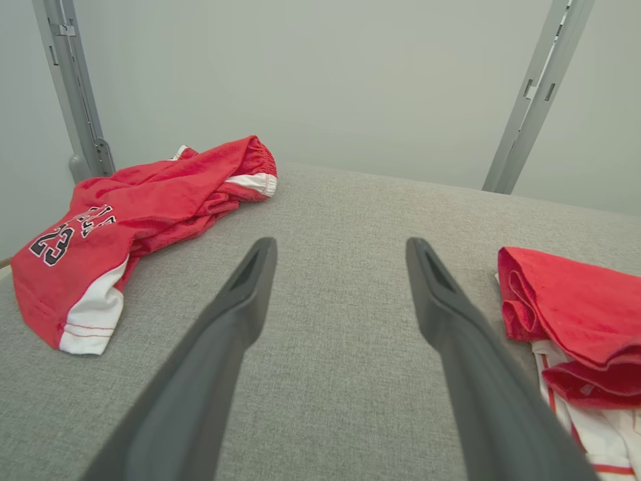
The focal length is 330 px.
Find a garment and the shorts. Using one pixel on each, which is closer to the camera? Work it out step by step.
Garment: pixel (619, 320), depth ≈ 21.9 cm
Shorts: pixel (125, 214), depth ≈ 26.1 cm
Compare the depths: 21.9 < 26.1
Answer: garment
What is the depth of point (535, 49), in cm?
62.2
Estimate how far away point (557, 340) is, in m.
0.198
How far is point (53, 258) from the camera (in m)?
0.241
